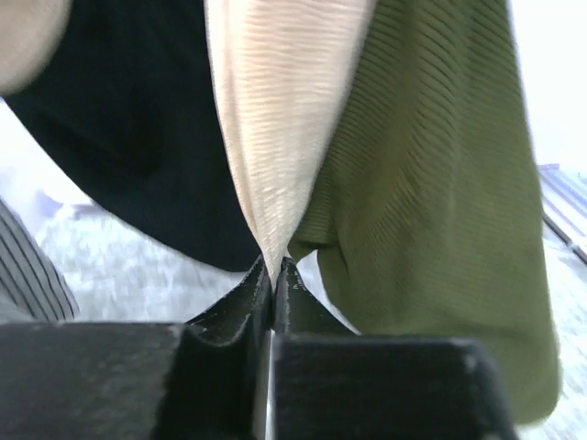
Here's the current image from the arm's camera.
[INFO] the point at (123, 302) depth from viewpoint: 39.6 cm
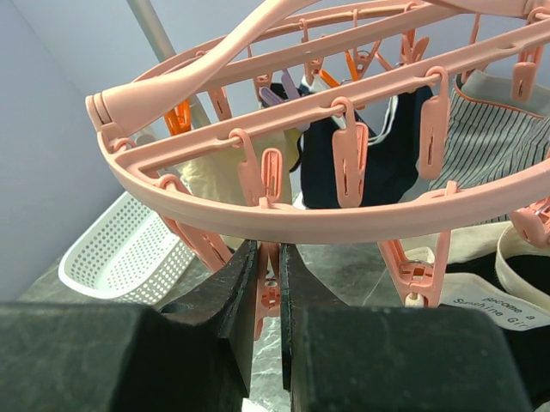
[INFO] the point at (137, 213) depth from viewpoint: 78.2 cm
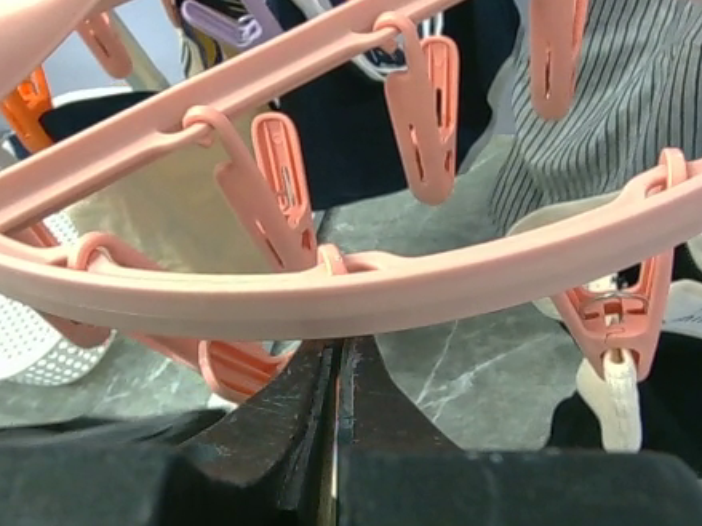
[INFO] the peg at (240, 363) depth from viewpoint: 14.4 cm
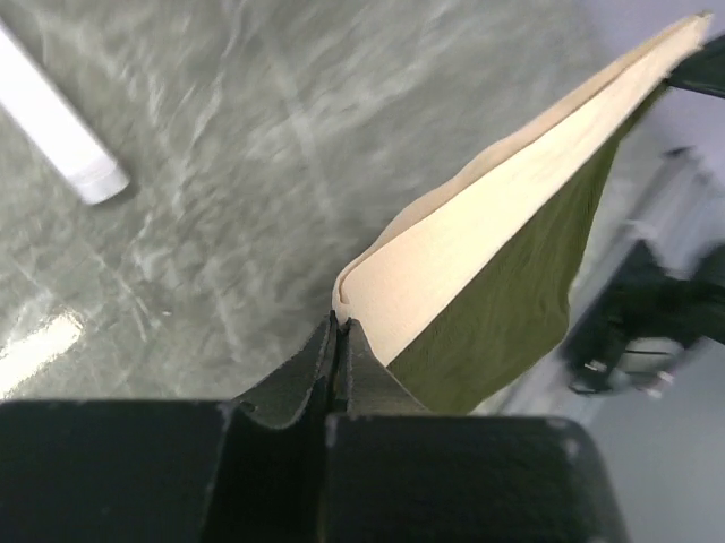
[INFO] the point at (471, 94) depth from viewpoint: 45.0 cm
